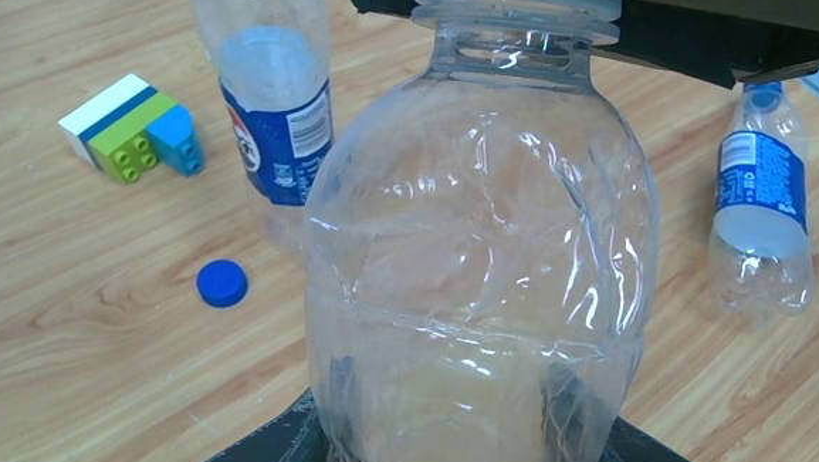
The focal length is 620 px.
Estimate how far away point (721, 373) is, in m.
0.405
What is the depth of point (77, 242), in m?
0.408
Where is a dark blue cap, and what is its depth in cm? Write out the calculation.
Pixel: (222, 280)
Endpoints: (211, 261), (232, 305)
Apparent size = √((232 - 211)² + (305 - 261)²) = 49 px
True size ≈ 3.2 cm
Distance = focal length × true size / apparent size = 620 × 3.2 / 49 = 40.5 cm
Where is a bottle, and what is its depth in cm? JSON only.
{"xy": [481, 229], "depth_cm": 8.9}
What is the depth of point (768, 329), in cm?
42.5
